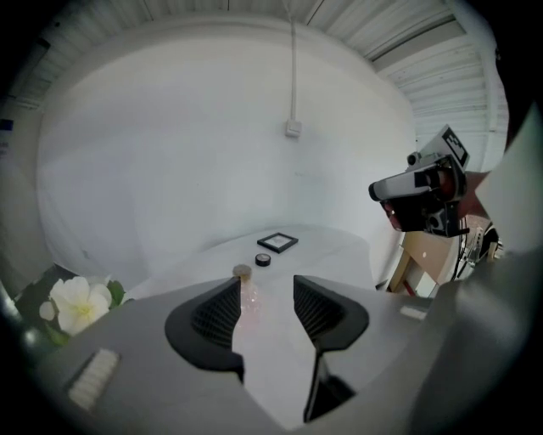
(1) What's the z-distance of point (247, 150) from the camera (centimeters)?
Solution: I'd say 66.9 cm.
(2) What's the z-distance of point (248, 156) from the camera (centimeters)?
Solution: I'd say 67.8 cm.
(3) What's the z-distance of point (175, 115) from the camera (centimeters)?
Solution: I'd say 51.5 cm.
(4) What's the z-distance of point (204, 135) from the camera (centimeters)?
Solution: I'd say 59.2 cm.
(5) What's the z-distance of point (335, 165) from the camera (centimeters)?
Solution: I'd say 82.6 cm.
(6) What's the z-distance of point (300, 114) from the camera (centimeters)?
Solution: I'd say 68.6 cm.
